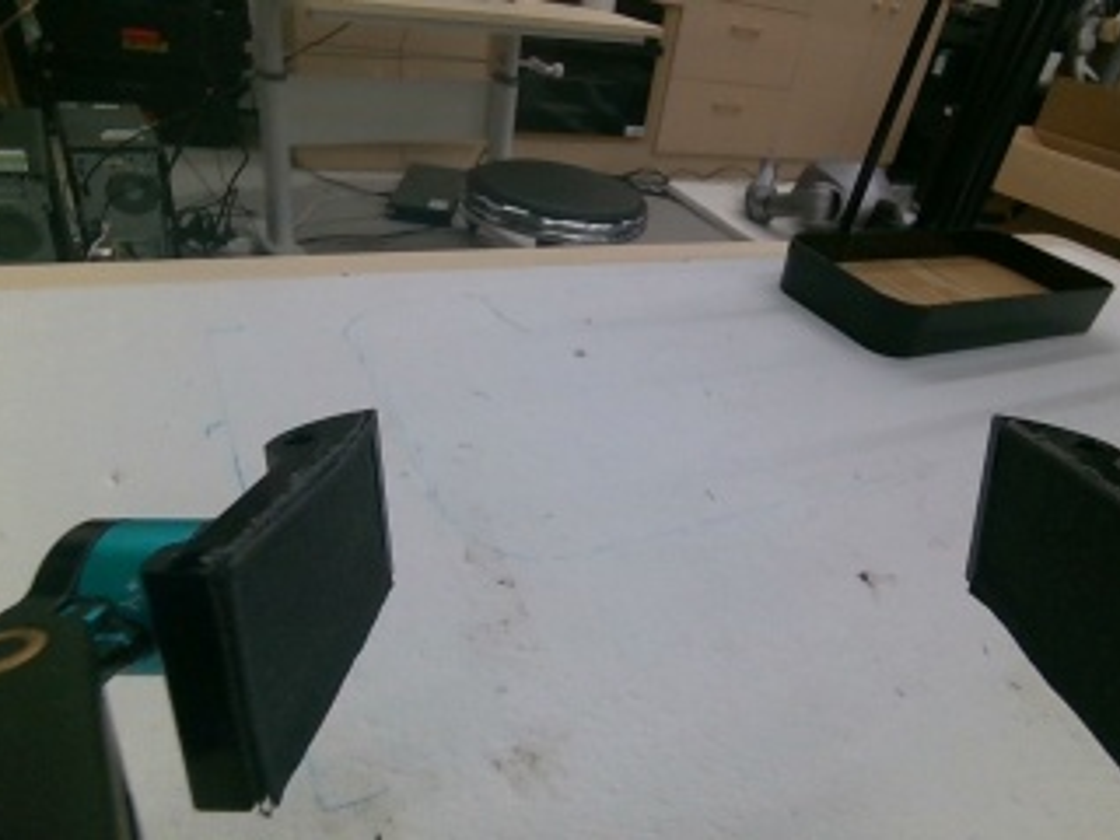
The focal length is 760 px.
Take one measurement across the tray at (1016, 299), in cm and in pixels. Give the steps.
True span ≈ 19.7 cm
Edges: (789, 294), (1107, 294)
Span in the image = 1107 − 789 = 318 px
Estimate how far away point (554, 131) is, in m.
2.820
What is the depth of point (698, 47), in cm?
279.9
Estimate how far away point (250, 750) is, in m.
0.066
